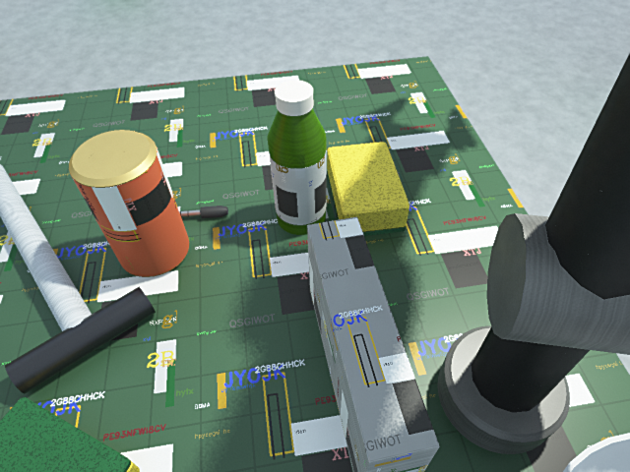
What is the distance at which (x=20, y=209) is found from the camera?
0.457 meters

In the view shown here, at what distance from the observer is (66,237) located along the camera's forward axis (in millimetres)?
464

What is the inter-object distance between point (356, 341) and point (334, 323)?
1.9 centimetres

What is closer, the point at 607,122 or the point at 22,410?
the point at 607,122

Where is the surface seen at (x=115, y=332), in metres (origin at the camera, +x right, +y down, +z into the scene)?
(-0.162, 0.079, 0.378)

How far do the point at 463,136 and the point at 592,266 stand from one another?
0.387 metres

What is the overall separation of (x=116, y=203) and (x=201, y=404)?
0.166 meters

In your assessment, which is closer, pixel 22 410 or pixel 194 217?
pixel 22 410

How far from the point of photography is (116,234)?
0.381 meters

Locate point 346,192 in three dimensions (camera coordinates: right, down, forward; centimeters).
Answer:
(3.0, -4.2, 44.6)

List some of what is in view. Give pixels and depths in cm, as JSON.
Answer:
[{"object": "sponge", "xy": [367, 188], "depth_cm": 44.9}, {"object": "box", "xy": [366, 355], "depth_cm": 28.1}]

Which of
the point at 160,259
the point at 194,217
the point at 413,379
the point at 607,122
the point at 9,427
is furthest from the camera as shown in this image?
the point at 194,217

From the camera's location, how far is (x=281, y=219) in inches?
17.97

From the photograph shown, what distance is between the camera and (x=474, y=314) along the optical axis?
0.399 meters

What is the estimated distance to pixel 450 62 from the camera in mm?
2264

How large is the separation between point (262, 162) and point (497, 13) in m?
2.596

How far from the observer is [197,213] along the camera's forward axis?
47.1cm

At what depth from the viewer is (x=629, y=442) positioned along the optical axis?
0.278 m
